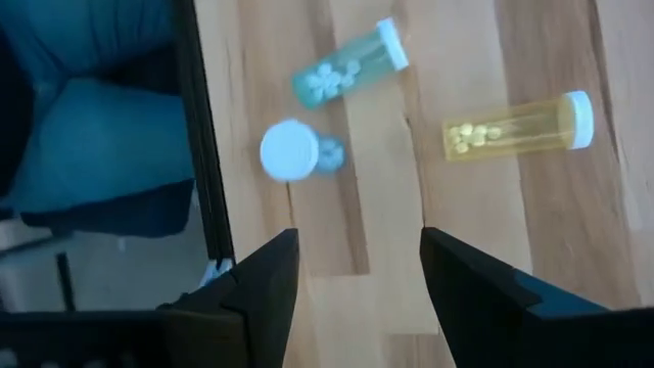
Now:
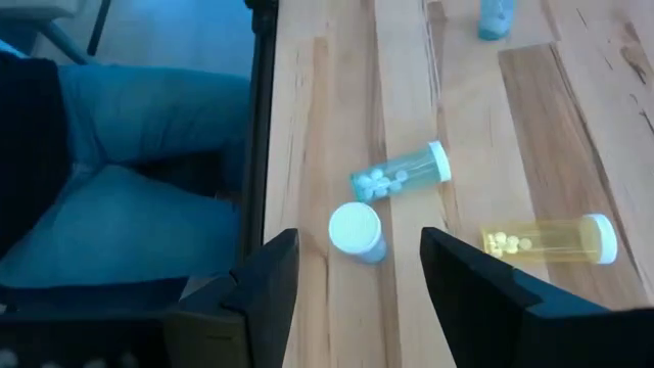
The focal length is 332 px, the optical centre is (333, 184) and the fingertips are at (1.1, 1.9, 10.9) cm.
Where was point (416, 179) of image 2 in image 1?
[370, 69]
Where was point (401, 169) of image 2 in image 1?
[352, 58]
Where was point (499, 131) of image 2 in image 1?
out of view
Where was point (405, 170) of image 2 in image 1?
[357, 59]
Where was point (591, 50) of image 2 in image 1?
out of view
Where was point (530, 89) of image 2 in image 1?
out of view
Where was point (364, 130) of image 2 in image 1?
[306, 10]
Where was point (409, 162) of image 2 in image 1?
[358, 50]
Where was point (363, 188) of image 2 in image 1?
[311, 89]
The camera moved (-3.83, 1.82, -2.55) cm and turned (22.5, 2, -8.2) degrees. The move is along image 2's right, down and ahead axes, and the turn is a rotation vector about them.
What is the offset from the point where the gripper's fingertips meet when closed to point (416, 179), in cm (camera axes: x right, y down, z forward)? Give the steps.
In image 1: (370, 69)
Lens distortion: small
With the camera's turn undone = (370, 69) rotated by (-22.5, -2, 8.2) degrees = (363, 209)
Disparity in x = 363 - 416 = -53 px
Pixels from centre = 363 - 333 = 30 px
Depth = (focal length × move right - pixels from centre × move ahead) / disparity = (332 × (-3.83) - 30 × (-2.55)) / (-53) = (-1271.56 - (-76.5)) / (-53) = -1195.06 / (-53) = 22.5 cm
Right of the camera = (x - centre x) × depth / focal length = (416 - 333) × 22.5 / 332 = 5.6 cm
Down from the camera = (y - centre y) × depth / focal length = (179 - 184) × 22.5 / 332 = -0.3 cm
From the fingertips = (right, down, depth) - fingertips = (5.6, -0.3, 22.5) - (1.1, 1.9, 10.9) = (4.5, -2.2, 11.6) cm
Between the fingers? no
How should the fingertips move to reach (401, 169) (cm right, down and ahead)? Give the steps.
In image 1: (352, 58)
Lens distortion: small
With the camera's turn undone = (352, 58) rotated by (-22.5, -2, 8.2) degrees = (347, 197)
Disparity in x = 347 - 401 = -54 px
Pixels from centre = 347 - 333 = 14 px
Depth = (focal length × move right - pixels from centre × move ahead) / disparity = (332 × (-3.83) - 14 × (-2.55)) / (-54) = (-1271.56 - (-35.7)) / (-54) = -1235.86 / (-54) = 22.9 cm
Right of the camera = (x - centre x) × depth / focal length = (401 - 333) × 22.9 / 332 = 4.7 cm
Down from the camera = (y - centre y) × depth / focal length = (169 - 184) × 22.9 / 332 = -1.0 cm
From the fingertips = (right, down, depth) - fingertips = (4.7, -1.0, 22.9) - (1.1, 1.9, 10.9) = (3.6, -2.9, 12.0) cm
Between the fingers? no
